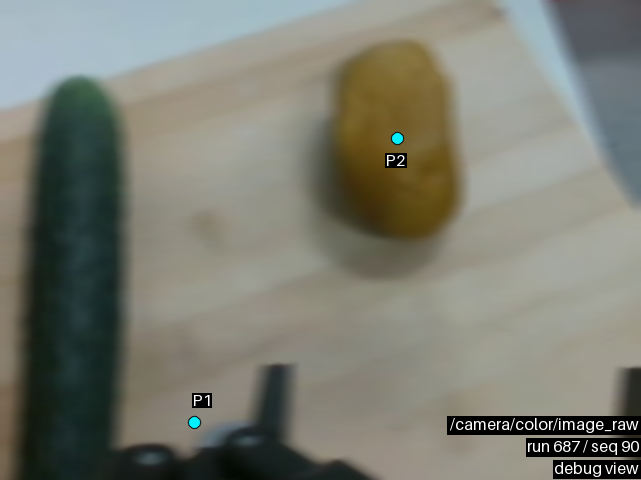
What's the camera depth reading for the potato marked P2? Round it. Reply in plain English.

12 inches from the camera.

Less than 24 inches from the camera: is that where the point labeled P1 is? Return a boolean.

true

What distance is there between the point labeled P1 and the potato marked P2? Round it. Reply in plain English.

roughly 6 inches

